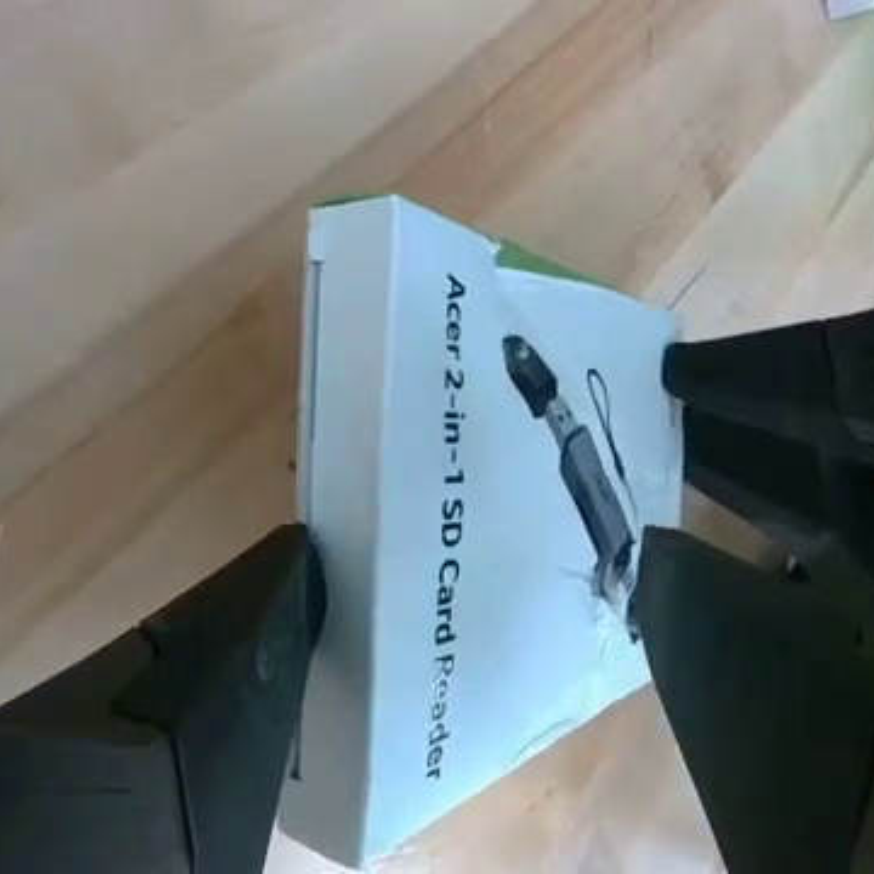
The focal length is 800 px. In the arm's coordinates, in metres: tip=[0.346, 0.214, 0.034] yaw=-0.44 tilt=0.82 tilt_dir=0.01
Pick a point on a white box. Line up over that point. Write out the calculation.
White box: at (479, 651)
Going straight down, the gripper lands at: (479, 567)
Offset right in the picture ≈ 0.001 m
Offset up in the picture ≈ -0.013 m
Picture right, in the arm's axes = (cos(yaw), sin(yaw)) = (cos(-0.44), sin(-0.44)) = (0.905, -0.426)
Picture up, in the arm's axes = (-sin(yaw), cos(yaw)) = (0.426, 0.905)
Move = offset right × picture right + offset up × picture up = 0.001 × (0.905, -0.426) + (-0.013) × (0.426, 0.905) = (-0.005, -0.012) m
Target = tip + move = (0.346, 0.214) + (-0.005, -0.012) = (0.341, 0.202) m
Length of the move = √((-0.005)² + (-0.012)²) = 0.013 m
Lined up before moving (within 0.02 m)? 0.013 < 0.02, so yes
